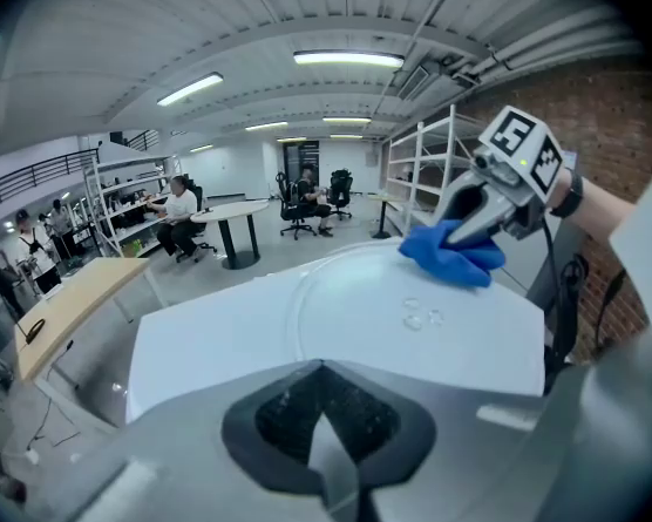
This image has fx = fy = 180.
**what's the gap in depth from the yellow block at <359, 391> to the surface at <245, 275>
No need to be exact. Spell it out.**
Not found

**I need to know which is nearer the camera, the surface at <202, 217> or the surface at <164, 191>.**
The surface at <202, 217>

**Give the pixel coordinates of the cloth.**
<448, 259>

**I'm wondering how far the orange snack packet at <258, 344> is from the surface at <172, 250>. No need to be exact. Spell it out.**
Orange snack packet not found

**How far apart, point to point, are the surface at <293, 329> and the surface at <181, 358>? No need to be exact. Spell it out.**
Ten centimetres

